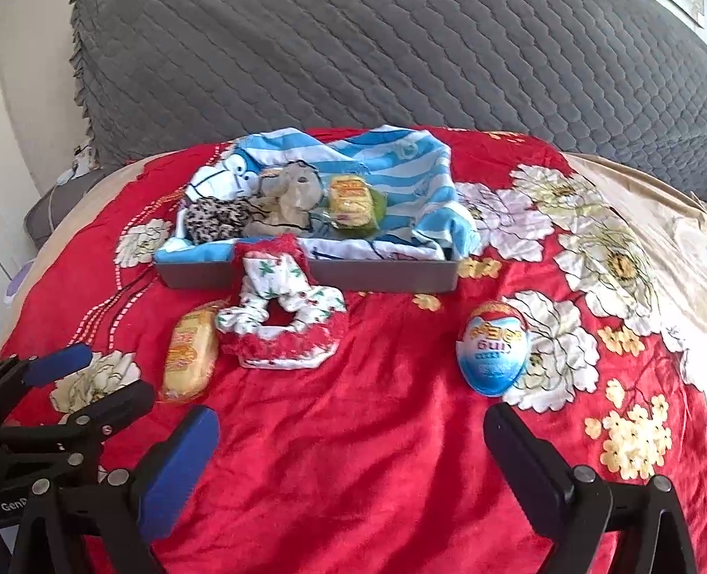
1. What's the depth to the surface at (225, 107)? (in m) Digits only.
0.590
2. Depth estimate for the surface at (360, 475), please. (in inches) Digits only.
6.8
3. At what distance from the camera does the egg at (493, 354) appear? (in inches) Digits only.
7.4
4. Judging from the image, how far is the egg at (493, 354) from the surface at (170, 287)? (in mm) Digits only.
319
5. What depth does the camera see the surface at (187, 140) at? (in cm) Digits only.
63.1
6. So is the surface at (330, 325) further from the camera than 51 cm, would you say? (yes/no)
no
